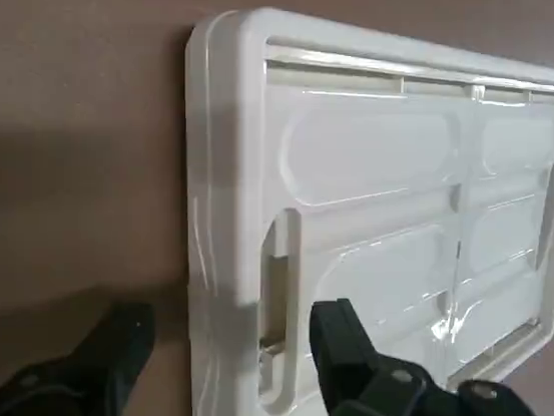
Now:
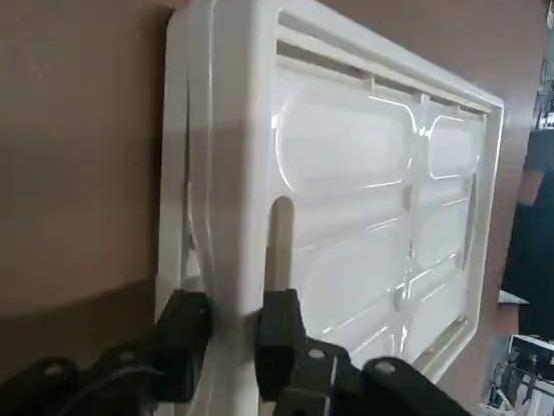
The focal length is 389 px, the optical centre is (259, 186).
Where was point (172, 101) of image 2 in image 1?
[188, 122]
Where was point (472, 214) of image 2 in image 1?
[551, 208]
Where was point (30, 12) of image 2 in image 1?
[54, 56]
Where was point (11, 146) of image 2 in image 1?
[45, 175]
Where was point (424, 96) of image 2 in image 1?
[477, 89]
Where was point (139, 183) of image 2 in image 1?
[164, 199]
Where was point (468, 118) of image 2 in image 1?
[547, 103]
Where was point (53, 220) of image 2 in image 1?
[86, 236]
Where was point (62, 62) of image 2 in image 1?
[85, 96]
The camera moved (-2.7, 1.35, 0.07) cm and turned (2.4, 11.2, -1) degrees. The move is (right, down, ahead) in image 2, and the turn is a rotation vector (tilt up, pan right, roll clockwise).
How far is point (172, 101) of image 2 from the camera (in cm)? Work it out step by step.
Same point in image 1: (188, 122)
Lens distortion: small
Without the rotation = (188, 122) rotated by (-2.4, -11.2, 1) degrees = (107, 134)
Parallax in x = 107 - 172 = -65 px
Pixels from centre = 107 - 259 = -152 px
Depth = (focal length * move right - pixels from centre * move ahead) / parallax = (389 * (-2.7) - (-152) * 0.07) / (-65) = (-1050.3 - (-10.64)) / (-65) = -1039.66 / (-65) = 16.0 cm
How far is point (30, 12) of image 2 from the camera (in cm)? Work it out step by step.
Same point in image 1: (54, 56)
Lens distortion: small
Without the rotation = (54, 56) rotated by (-2.4, -11.2, 1) degrees = (-49, 53)
Parallax in x = -49 - 30 = -79 px
Pixels from centre = -49 - 259 = -308 px
Depth = (focal length * move right - pixels from centre * move ahead) / parallax = (389 * (-2.7) - (-308) * 0.07) / (-79) = (-1050.3 - (-21.56)) / (-79) = -1028.74 / (-79) = 13.0 cm
